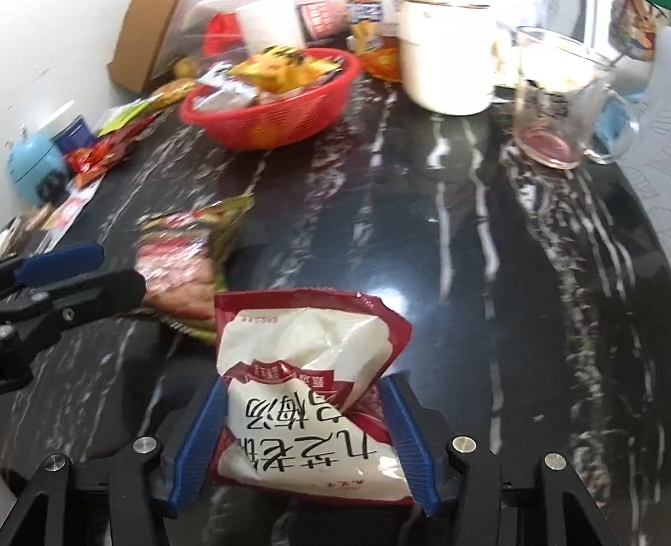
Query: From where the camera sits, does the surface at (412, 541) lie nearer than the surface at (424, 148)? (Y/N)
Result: Y
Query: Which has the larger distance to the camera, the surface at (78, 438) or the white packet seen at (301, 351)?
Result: the surface at (78, 438)
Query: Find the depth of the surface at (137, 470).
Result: roughly 2.2 in
